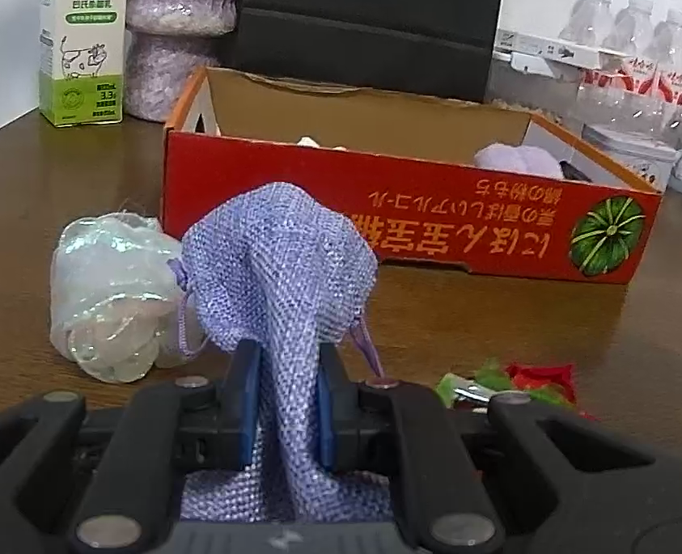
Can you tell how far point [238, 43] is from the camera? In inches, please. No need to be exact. 22in.
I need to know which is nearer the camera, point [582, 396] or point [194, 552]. Point [194, 552].
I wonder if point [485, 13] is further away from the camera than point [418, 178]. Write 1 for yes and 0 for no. 1
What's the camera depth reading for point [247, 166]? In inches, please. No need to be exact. 13in.
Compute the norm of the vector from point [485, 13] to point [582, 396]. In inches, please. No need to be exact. 16in.
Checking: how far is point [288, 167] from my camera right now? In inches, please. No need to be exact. 13in.
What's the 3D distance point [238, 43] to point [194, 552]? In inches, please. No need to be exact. 23in.
